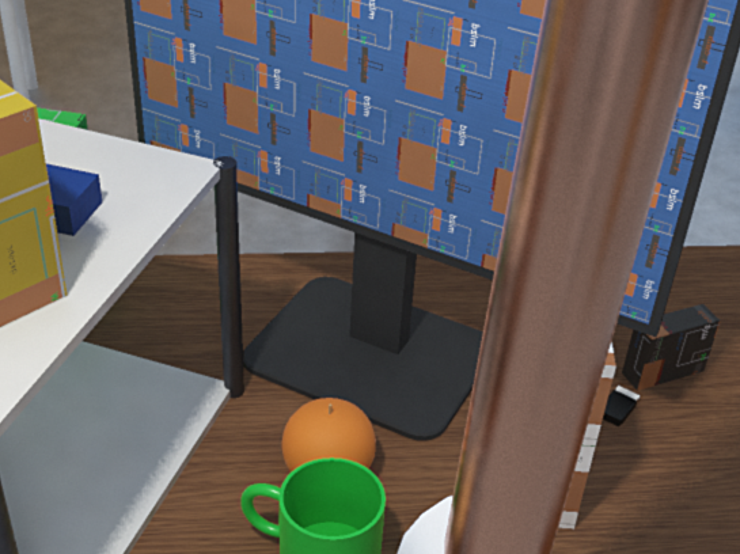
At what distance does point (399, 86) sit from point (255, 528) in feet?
1.28

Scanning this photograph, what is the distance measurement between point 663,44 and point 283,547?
56.2 centimetres

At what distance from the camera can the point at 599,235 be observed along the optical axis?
49.0cm

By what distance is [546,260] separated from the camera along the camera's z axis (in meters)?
0.50

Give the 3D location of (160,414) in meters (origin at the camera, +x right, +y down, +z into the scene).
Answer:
(-0.194, 0.128, 1.020)

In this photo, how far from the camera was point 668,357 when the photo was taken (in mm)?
1078

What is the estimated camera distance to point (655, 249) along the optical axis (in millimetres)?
883

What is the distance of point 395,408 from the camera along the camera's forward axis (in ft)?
3.42

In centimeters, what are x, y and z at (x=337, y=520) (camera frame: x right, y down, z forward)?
(-2.8, 20.8, 93.5)

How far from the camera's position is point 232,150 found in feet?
3.42

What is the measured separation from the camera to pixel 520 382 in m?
0.55

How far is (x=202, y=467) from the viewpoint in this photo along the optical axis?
98.4cm

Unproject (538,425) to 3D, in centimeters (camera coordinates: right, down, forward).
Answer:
(8.6, 7.6, 56.1)

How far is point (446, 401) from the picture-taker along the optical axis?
105.2 centimetres
